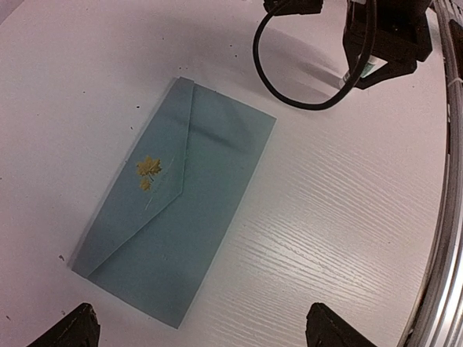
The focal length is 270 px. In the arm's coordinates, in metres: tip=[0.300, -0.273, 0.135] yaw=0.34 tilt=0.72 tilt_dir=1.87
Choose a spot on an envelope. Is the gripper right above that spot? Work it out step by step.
Envelope: pixel (176, 208)
Spot straight below the gripper: (199, 287)
Gap right in the picture ≈ -0.021 m
Gap up in the picture ≈ 0.069 m
Picture right, in the arm's axes = (cos(yaw), sin(yaw)) = (cos(0.34), sin(0.34)) = (0.943, 0.333)
Picture up, in the arm's axes = (-sin(yaw), cos(yaw)) = (-0.333, 0.943)
Move = gap right · picture right + gap up · picture up = -0.021 · (0.943, 0.333) + 0.069 · (-0.333, 0.943) = (-0.043, 0.058) m
Target = tip + move = (0.300, -0.273) + (-0.043, 0.058) = (0.257, -0.215) m
Length of the move = √((-0.043)² + 0.058²) = 0.072 m
Lined up (within 0.02 m)? 0.072 ≥ 0.02, so no
